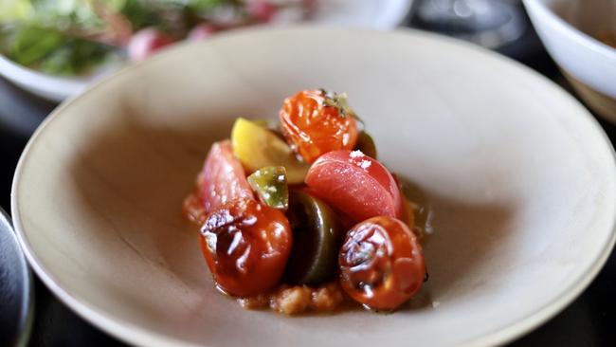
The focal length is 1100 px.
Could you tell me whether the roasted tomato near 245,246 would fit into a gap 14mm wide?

Nope.

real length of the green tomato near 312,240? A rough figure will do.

29mm.

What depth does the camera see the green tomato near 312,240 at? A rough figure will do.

355mm.

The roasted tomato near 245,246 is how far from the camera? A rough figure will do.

345mm.

